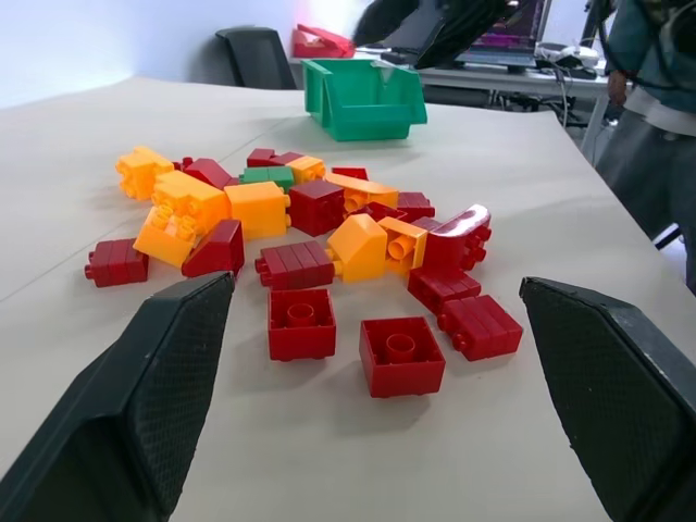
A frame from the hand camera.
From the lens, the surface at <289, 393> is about 198 mm away.
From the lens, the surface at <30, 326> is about 231 mm away.
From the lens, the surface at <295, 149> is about 534 mm away.
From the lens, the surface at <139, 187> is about 348 mm away.
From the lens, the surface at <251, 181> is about 345 mm away.
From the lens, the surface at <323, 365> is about 212 mm away.
